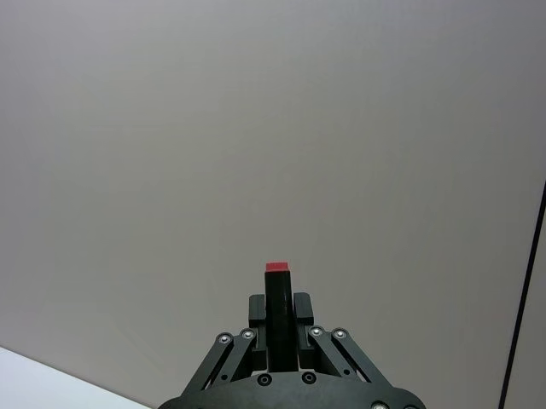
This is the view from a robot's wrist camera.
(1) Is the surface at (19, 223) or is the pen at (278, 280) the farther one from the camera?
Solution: The farther one is the surface at (19, 223).
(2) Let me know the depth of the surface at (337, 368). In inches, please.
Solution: 4.5 in, roughly.
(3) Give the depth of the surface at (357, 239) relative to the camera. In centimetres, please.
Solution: About 33.6 cm.
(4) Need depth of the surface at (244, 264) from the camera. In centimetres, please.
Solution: The depth is 38.0 cm.
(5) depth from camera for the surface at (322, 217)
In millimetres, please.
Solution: Roughly 346 mm.
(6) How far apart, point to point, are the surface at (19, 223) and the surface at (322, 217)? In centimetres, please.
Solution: Around 44.7 cm, point to point.
